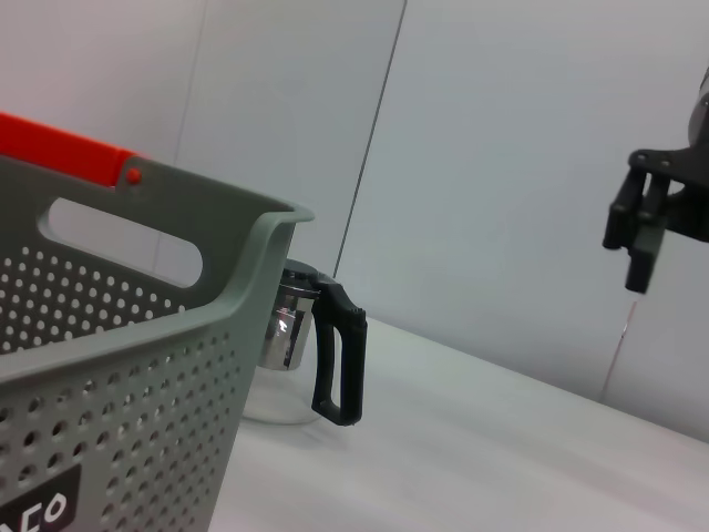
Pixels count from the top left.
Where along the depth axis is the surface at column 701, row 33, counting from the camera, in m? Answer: 0.778m.
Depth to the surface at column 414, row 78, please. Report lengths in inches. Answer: 35.7in.
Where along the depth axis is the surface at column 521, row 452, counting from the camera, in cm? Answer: 61.8cm.
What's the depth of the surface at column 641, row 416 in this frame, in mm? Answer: 844mm.
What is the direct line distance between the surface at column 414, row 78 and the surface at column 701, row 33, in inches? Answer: 13.4in.
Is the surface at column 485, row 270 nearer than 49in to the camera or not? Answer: Yes.
